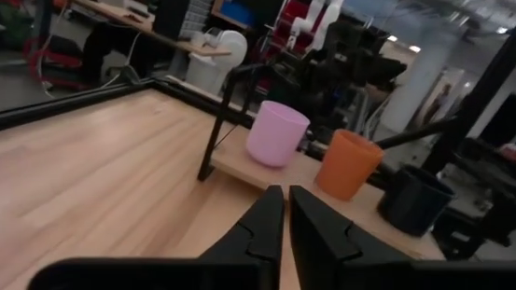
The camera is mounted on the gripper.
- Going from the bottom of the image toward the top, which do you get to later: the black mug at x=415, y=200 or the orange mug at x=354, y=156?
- The orange mug.
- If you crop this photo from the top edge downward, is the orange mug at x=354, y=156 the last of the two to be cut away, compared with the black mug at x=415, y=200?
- No.
